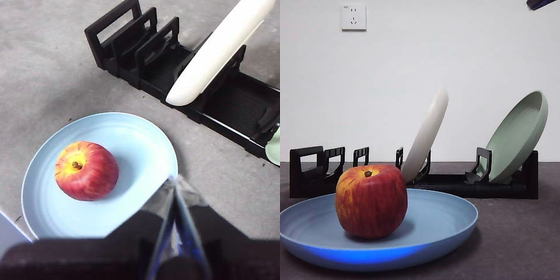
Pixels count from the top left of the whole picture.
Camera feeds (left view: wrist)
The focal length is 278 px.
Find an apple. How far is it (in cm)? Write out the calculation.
Location: (87, 170)
Edges: (62, 151), (110, 192)
Span in pixels = √((110 − 62)² + (192 − 151)²) = 63 px
Real span ≈ 7.5 cm
Depth = focal length × real span ÷ span in pixels = 278 × 7.5 ÷ 63 = 33.1 cm
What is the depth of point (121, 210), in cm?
35.2
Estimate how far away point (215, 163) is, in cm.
39.0
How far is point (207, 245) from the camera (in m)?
0.071
